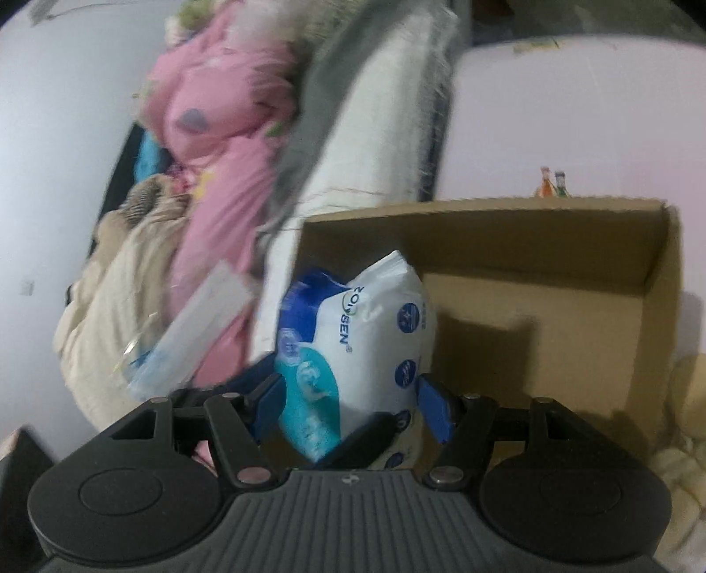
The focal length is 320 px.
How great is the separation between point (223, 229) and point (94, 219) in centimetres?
188.1

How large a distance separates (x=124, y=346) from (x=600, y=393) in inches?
18.65

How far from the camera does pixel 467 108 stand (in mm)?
272

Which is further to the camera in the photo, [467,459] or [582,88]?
[582,88]

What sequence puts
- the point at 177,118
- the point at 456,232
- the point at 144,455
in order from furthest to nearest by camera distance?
1. the point at 177,118
2. the point at 456,232
3. the point at 144,455

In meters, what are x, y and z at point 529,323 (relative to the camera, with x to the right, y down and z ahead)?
(0.121, 0.015, 0.202)

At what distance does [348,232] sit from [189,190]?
19.92 inches

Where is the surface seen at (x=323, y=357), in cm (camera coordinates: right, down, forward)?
(-1.1, 2.2, 13.0)

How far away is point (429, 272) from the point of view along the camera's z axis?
0.883 ft

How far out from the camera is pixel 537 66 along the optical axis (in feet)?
0.70

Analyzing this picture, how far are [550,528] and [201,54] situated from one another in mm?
753

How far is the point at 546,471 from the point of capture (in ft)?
0.17

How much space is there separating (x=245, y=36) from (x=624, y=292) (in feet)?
2.05

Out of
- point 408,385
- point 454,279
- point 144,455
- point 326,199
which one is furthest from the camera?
point 326,199

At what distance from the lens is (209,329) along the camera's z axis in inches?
14.06

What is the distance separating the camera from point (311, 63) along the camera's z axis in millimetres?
458

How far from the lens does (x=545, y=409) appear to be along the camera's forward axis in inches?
3.08

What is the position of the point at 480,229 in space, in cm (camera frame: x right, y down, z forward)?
(6.4, -3.6, 15.2)

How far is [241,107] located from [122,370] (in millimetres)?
394

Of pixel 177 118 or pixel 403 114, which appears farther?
pixel 177 118

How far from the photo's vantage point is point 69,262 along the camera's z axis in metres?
1.46

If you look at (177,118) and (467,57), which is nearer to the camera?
(467,57)

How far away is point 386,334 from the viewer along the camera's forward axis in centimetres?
11.8
